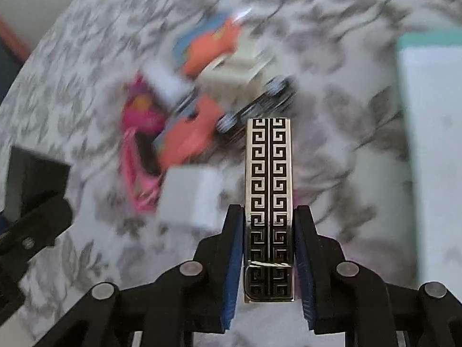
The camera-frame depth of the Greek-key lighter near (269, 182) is 11.7 centimetres.
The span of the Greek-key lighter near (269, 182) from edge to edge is 1.9 centimetres.
